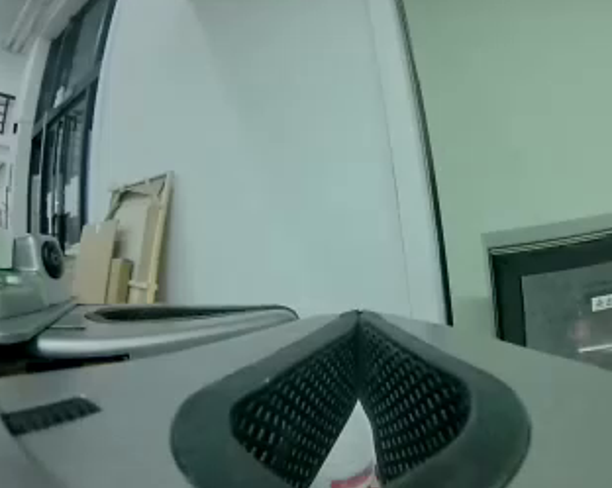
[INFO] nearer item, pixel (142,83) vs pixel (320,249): pixel (320,249)
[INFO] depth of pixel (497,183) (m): 1.0
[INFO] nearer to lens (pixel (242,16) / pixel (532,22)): pixel (532,22)
